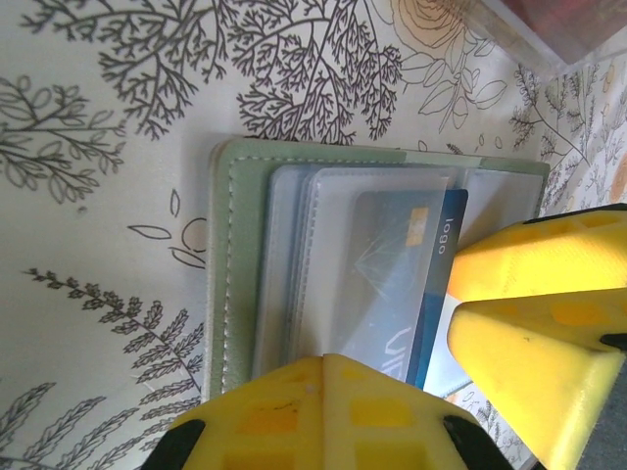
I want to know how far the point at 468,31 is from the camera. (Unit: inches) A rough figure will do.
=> 4
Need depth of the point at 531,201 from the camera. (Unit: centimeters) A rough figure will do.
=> 17
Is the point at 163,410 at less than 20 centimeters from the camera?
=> Yes
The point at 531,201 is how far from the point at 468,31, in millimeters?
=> 91
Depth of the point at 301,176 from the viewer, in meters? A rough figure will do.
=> 0.08
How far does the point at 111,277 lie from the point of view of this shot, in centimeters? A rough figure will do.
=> 7
